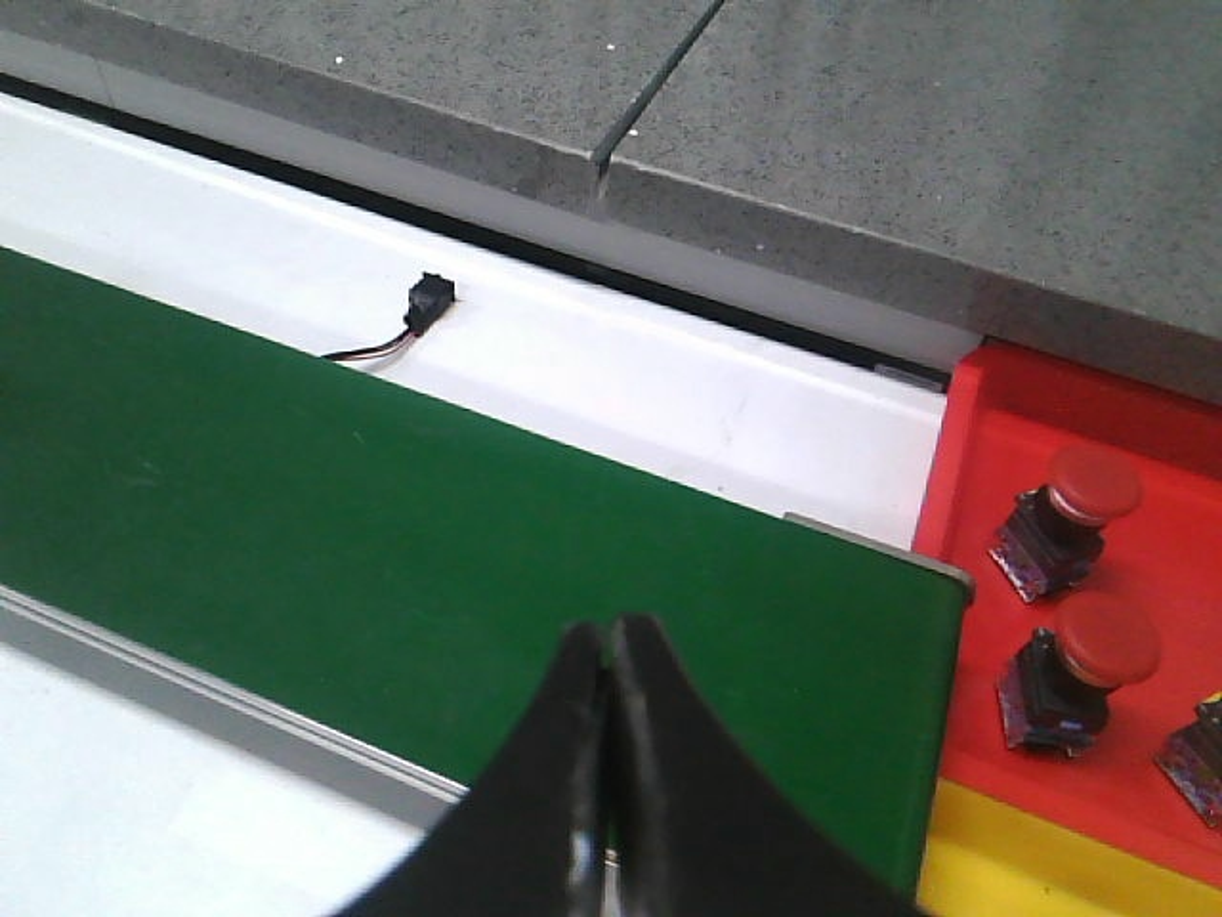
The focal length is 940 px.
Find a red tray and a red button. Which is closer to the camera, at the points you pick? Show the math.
Red tray: pixel (1020, 402), depth ≈ 50.9 cm
Red button: pixel (1110, 644), depth ≈ 34.6 cm
Depths: 34.6 < 50.9
Closer to the camera: red button
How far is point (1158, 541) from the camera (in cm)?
46.9
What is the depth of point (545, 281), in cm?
57.4
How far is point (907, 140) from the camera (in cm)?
52.6
